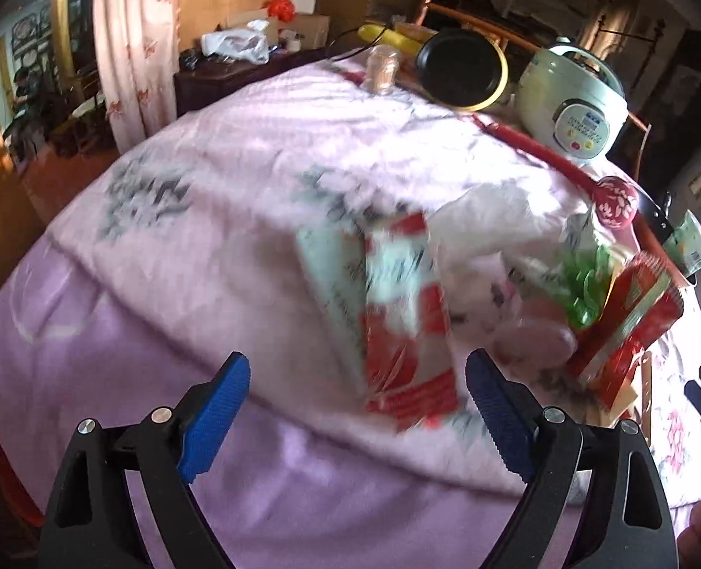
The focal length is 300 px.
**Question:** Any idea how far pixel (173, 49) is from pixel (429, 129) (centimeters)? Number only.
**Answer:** 168.2

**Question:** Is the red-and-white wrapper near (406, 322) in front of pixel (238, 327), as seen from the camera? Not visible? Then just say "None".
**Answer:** yes

